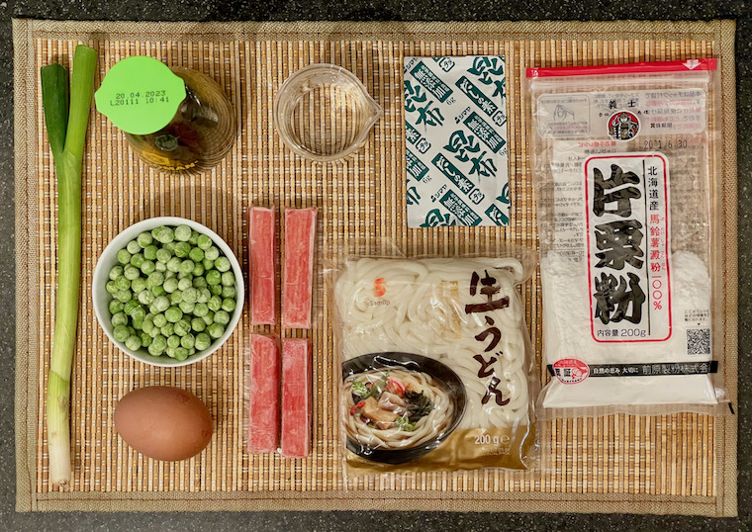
Is the plastic bag of potato starch less than 200 mm from the camera?
Answer: No
The fresh udon noodle at pixel (439, 323) is how far from the camera? I need it in mm. Roughly is fine. Just the number.
Answer: 433
So how far away from us is the woven bamboo mat in this picture? I need it in mm. Roughly is fine. Just the number.
Answer: 456
Please tell me the depth of the blue and white seasoning packet as seen from the camera. I need it in mm. Roughly is fine. Just the number.
Answer: 452
